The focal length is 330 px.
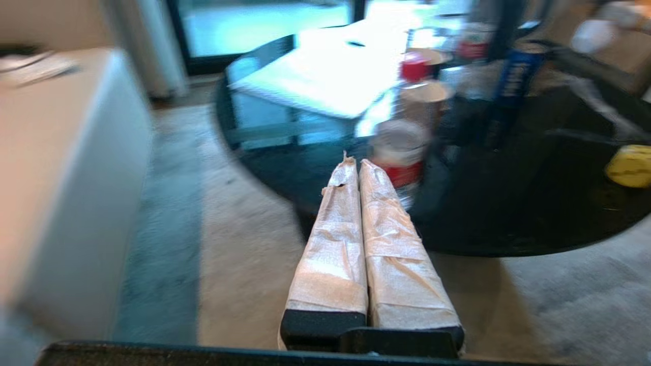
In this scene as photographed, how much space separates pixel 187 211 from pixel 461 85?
87.7cm

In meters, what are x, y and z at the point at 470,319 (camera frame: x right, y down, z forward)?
(0.358, 0.323, 0.808)

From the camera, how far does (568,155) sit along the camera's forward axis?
1.891 ft

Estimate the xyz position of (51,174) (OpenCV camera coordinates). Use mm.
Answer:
(-451, -25, 537)

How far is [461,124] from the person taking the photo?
0.648 metres

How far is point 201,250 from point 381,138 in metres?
0.758

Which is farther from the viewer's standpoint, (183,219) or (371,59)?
(183,219)

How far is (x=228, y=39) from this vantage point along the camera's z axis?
1.858m

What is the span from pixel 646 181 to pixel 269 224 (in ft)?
2.818

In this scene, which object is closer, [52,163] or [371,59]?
[52,163]

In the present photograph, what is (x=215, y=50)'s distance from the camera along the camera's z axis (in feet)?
6.098

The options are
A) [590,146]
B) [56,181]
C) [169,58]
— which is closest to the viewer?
[56,181]

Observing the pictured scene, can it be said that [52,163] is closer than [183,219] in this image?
Yes

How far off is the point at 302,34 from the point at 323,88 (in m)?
0.362

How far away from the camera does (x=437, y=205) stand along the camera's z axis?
1.576 feet

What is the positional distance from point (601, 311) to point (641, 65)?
4.149 feet

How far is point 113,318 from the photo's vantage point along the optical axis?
24.69 inches

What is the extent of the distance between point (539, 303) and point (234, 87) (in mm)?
926

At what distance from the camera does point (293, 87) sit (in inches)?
29.36

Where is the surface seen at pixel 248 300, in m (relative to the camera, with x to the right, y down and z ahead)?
(-0.198, 0.284, 0.842)

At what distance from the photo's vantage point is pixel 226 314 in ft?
2.673

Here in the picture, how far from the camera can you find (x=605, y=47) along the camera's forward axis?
1.539m

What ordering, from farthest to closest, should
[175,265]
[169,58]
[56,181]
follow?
[169,58], [175,265], [56,181]
